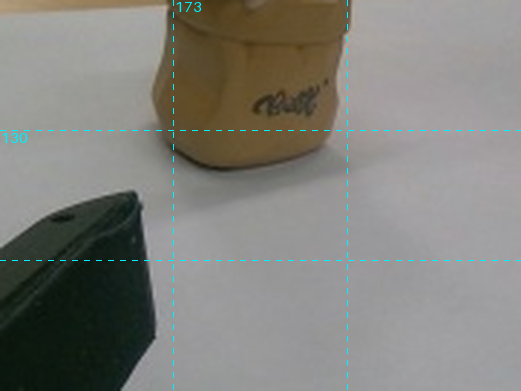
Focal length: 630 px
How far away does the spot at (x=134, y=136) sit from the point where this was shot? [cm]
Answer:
30.5 centimetres.
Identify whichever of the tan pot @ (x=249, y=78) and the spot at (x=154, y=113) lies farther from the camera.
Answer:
The spot at (x=154, y=113).
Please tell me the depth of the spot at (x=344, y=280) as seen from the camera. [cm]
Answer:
22.9 centimetres.
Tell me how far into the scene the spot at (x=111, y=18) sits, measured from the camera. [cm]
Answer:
43.0 centimetres.
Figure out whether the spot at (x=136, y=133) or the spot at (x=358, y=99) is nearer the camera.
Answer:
The spot at (x=136, y=133).
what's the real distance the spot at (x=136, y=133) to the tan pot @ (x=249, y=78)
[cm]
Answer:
7.0 centimetres.
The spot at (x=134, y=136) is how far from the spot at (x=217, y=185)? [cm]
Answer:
5.3 centimetres.
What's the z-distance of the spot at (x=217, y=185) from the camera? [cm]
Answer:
27.7 centimetres.
